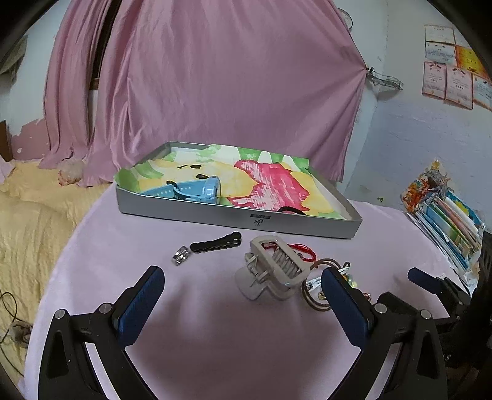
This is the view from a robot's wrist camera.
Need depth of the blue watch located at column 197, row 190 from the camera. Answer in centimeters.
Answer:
21.7 centimeters
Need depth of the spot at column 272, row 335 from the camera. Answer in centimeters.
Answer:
12.9 centimeters
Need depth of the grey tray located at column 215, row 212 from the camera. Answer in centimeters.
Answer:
21.1 centimeters
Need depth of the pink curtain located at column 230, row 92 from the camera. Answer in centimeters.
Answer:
83.0 centimeters
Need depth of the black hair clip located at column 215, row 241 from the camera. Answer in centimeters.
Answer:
20.2 centimeters
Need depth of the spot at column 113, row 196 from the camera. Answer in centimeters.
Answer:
23.2 centimeters
